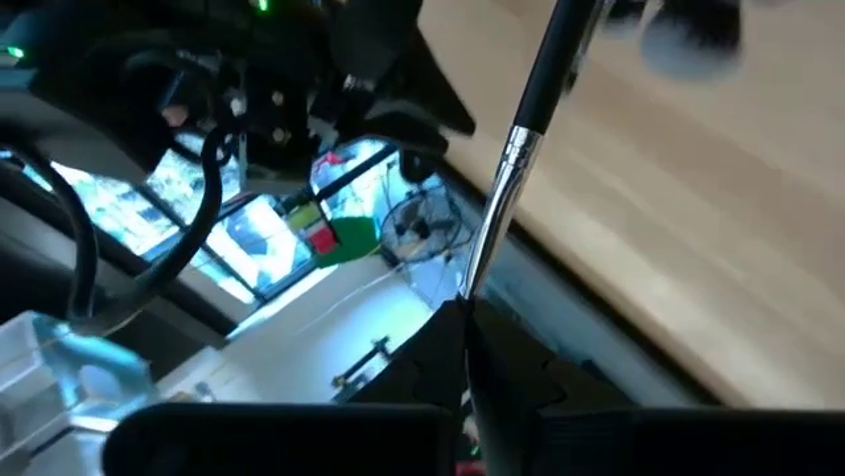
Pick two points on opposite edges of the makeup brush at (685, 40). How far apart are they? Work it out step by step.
Real span: about 5.0 cm
Edges: (642, 40), (740, 40)
Apparent span = 740 - 642 = 98 px
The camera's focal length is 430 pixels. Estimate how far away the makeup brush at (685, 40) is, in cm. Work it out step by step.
Distance from the camera = focal length * real span / apparent span = 430 * 5.0 / 98 = 21.9 cm
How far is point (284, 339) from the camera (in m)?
4.56
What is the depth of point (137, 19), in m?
0.18
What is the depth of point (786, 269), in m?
0.26
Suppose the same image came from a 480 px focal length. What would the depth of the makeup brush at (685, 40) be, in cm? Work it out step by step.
Distance from the camera = focal length * real span / apparent span = 480 * 5.0 / 98 = 24.5 cm
